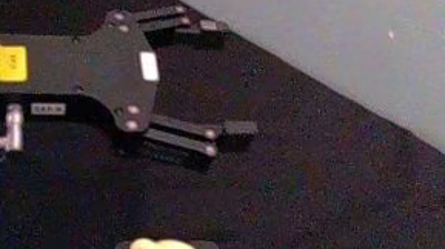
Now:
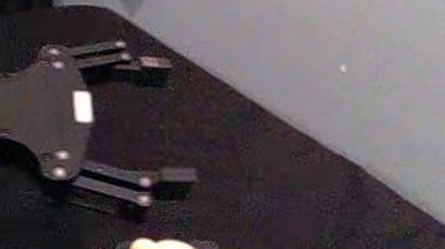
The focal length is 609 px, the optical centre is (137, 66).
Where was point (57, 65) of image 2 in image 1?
[123, 28]
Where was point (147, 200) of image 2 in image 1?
[212, 151]
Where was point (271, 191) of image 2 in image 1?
[321, 153]
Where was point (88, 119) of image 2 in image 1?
[155, 77]
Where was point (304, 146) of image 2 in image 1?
[351, 112]
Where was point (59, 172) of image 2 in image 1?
[131, 125]
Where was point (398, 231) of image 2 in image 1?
out of view
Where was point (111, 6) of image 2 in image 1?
out of view
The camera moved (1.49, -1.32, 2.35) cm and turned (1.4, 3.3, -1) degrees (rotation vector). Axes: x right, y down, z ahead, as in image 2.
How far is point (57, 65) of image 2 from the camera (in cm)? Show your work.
In image 1: (123, 28)
Lens distortion: small
Without the rotation = (123, 28) rotated by (-1.4, -3.3, 1) degrees = (88, 42)
Parallax in x = 88 - 57 = 31 px
Pixels from centre = 88 - 137 = -49 px
Depth = (focal length * move right - pixels from centre * move ahead) / parallax = (609 * 1.49 - (-49) * 2.35) / 31 = (907.41 - (-115.15)) / 31 = 1022.56 / 31 = 33.0 cm
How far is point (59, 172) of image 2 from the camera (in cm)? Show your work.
In image 1: (131, 125)
Lens distortion: small
Without the rotation = (131, 125) rotated by (-1.4, -3.3, 1) degrees = (95, 140)
Parallax in x = 95 - 59 = 36 px
Pixels from centre = 95 - 137 = -42 px
Depth = (focal length * move right - pixels from centre * move ahead) / parallax = (609 * 1.49 - (-42) * 2.35) / 36 = (907.41 - (-98.7)) / 36 = 1006.11 / 36 = 27.9 cm
